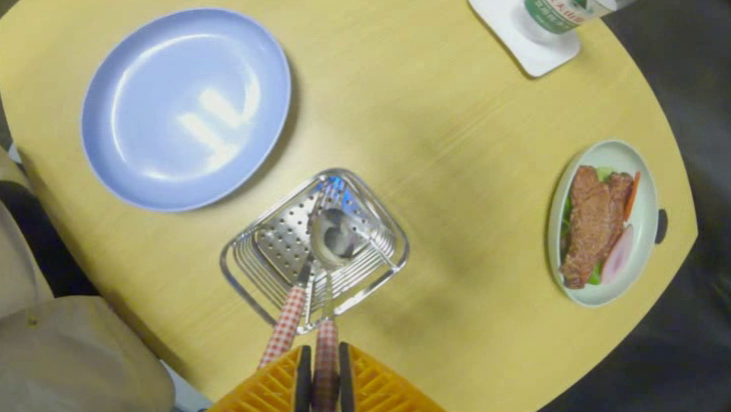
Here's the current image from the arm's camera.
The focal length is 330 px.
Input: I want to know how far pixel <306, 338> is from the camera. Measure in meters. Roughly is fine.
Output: Depth: 0.30 m.
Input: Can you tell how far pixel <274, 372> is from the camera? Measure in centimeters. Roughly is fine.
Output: The camera is 11 cm from pixel <274, 372>.
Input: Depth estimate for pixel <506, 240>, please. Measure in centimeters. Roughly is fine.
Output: It's 32 cm away.
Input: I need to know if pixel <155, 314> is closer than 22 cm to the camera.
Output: No
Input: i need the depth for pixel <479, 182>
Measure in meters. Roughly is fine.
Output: Depth: 0.31 m.
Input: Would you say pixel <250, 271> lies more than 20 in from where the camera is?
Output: No
